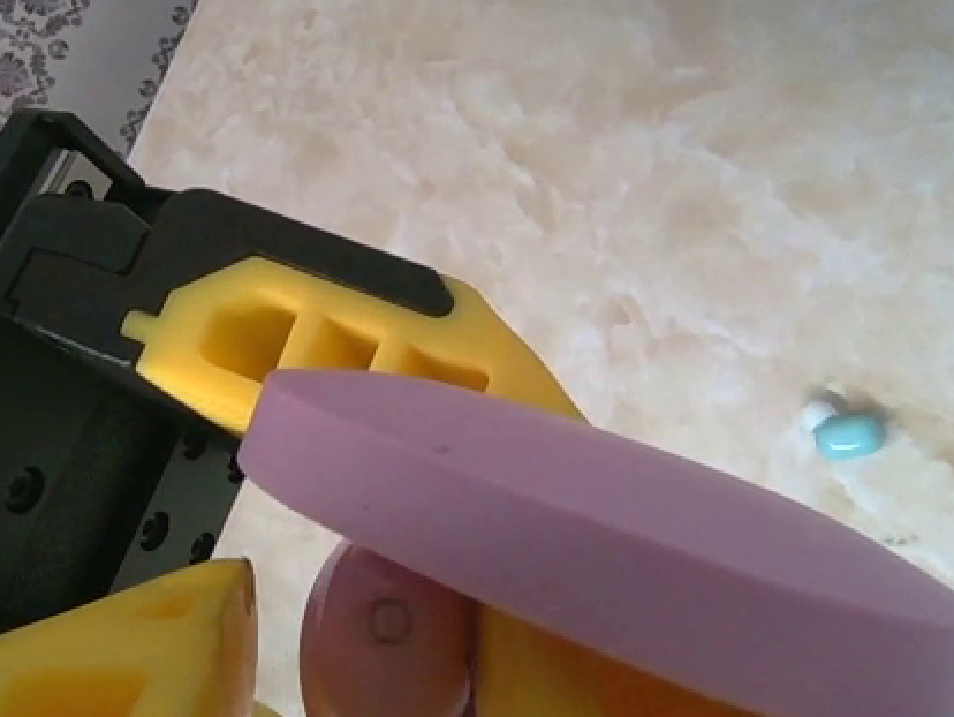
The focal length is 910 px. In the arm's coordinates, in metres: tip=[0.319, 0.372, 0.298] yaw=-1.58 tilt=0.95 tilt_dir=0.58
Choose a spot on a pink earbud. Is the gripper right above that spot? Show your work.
Pink earbud: pixel (385, 644)
Where the gripper would land: (373, 603)
Error right in the image ≈ 0.001 m
Error up in the image ≈ -0.004 m
Image right, in the arm's axes = (cos(yaw), sin(yaw)) = (cos(-1.58), sin(-1.58)) = (-0.009, -1.000)
Image up, in the arm's axes = (-sin(yaw), cos(yaw)) = (1.000, -0.009)
Move = error right × image right + error up × image up = 0.001 × (-0.009, -1.000) + (-0.004) × (1.000, -0.009) = (-0.004, -0.001) m
Goal = tip + move = (0.319, 0.372) + (-0.004, -0.001) = (0.315, 0.371) m
Length of the move = √((-0.004)² + (-0.001)²) = 0.004 m
Lined up (within 0.02 m)? 0.004 < 0.02, so yes
